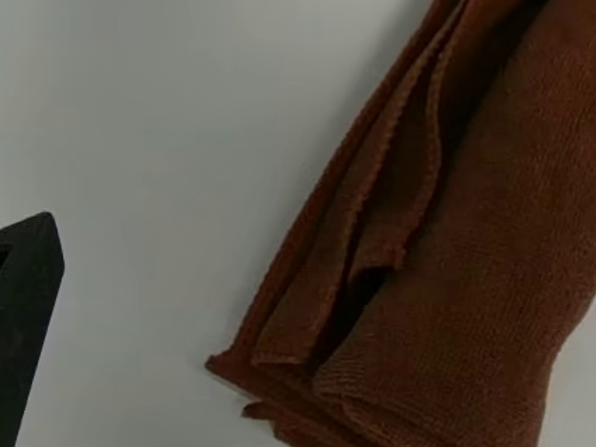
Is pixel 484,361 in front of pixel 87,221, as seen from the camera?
yep

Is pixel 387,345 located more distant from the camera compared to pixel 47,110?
nope

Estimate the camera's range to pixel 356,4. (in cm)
29.4 centimeters

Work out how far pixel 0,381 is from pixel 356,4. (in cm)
21.9 centimeters

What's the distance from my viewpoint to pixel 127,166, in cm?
27.7 centimeters

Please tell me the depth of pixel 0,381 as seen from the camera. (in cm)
10.0 centimeters

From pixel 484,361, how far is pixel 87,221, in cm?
12.6 centimeters

